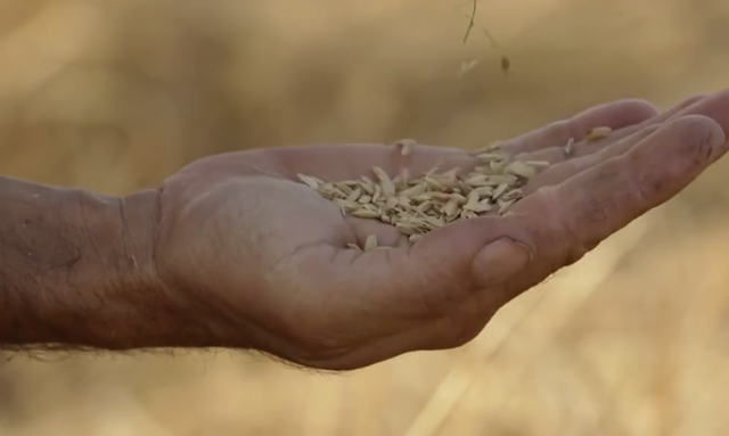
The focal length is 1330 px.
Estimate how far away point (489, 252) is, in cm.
34.9
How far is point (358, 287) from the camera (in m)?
0.367
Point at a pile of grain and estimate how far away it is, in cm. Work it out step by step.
Pixel: (431, 194)
Opposite edges: (301, 180), (547, 164)
Span in the image = √((547 - 301)² + (180 - 164)²) = 247 px
Real span ≈ 8.0 cm
Depth = focal length × real span / span in the image = 1330 × 8.0 / 247 = 43.1 cm
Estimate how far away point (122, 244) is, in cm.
44.1
